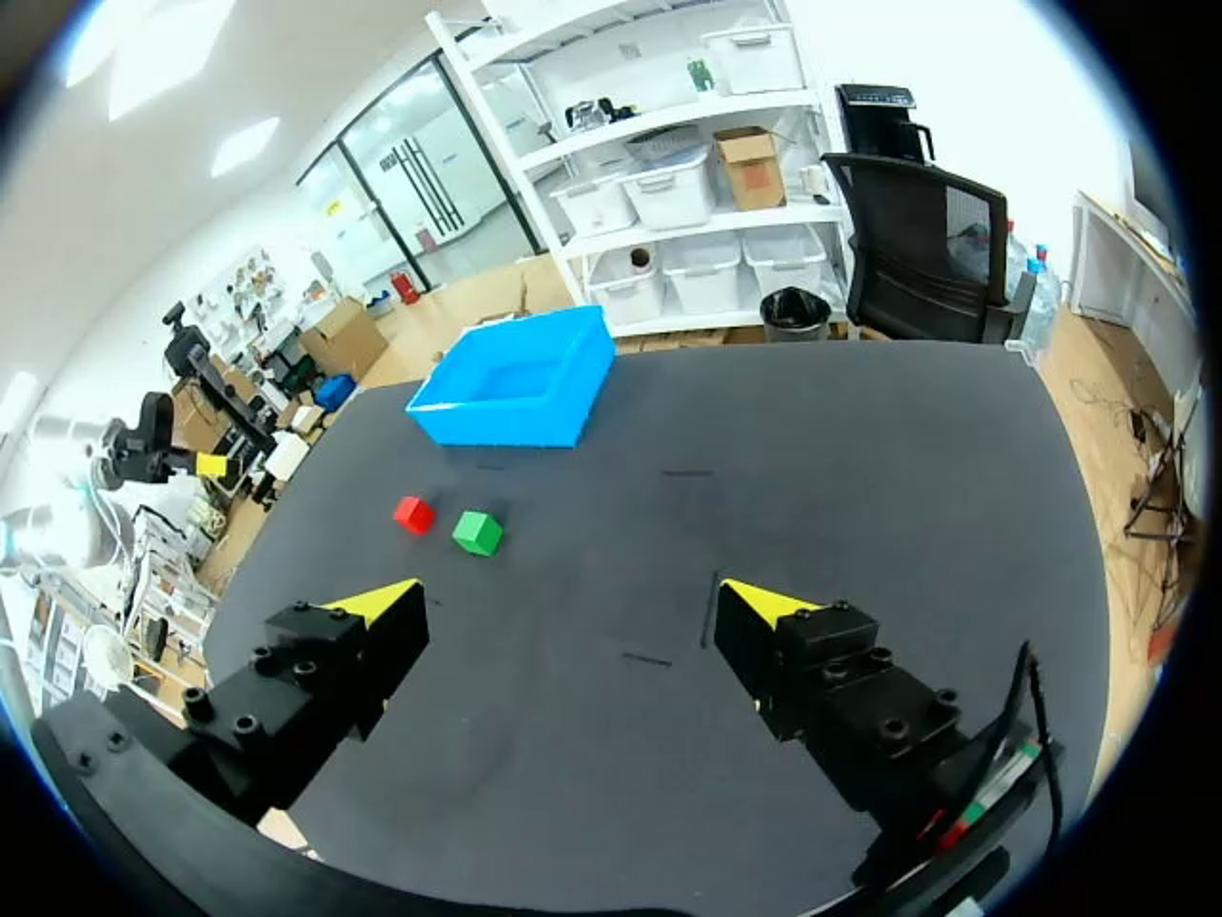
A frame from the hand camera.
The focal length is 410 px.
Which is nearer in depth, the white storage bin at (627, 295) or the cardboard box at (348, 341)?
white storage bin
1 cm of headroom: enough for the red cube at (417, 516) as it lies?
nope
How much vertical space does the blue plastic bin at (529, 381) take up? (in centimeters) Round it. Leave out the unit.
7
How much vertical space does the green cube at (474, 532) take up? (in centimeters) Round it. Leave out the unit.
3
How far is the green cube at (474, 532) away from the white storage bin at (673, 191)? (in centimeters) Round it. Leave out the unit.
121
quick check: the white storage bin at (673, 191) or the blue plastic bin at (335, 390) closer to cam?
white storage bin
